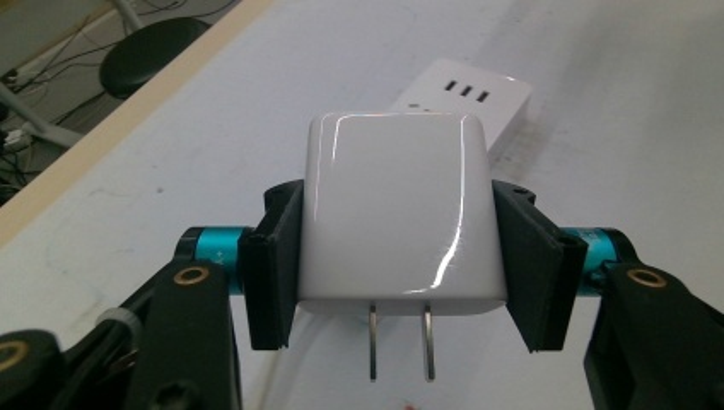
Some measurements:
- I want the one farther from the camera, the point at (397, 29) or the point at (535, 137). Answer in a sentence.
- Between the point at (397, 29) and the point at (535, 137), the one lying at greater depth is the point at (397, 29).
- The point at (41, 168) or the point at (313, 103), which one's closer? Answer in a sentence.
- Of the point at (313, 103) and the point at (41, 168), the one in front from the camera's view is the point at (313, 103).
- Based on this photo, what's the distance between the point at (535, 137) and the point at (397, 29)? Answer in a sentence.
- The vector from the point at (535, 137) to the point at (397, 29) has a length of 8.1 inches.
